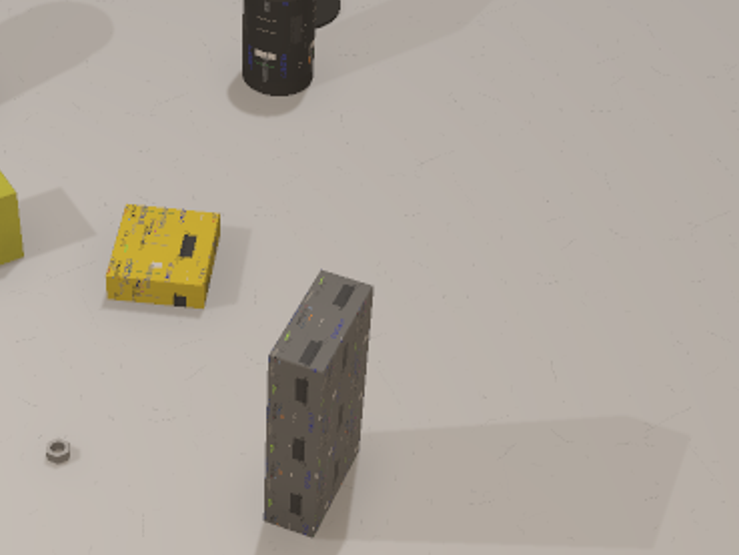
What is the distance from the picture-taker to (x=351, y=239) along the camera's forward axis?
1.382m

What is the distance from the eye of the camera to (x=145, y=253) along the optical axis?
131.4 cm

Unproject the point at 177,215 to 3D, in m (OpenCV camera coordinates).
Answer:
(-0.157, -0.050, 1.349)

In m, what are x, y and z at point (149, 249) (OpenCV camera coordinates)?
(-0.175, -0.022, 1.317)

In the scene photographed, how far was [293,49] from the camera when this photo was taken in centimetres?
148.6

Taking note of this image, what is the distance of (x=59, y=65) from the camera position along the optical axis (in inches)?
60.27

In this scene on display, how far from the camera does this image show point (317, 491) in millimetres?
1118

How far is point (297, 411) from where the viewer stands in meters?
1.068

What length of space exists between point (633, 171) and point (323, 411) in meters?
0.518

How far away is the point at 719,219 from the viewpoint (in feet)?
4.696

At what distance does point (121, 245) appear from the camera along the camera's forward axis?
4.326 ft

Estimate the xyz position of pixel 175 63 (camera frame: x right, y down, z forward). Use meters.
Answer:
(-0.180, -0.198, 1.545)

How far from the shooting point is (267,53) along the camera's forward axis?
4.878 ft
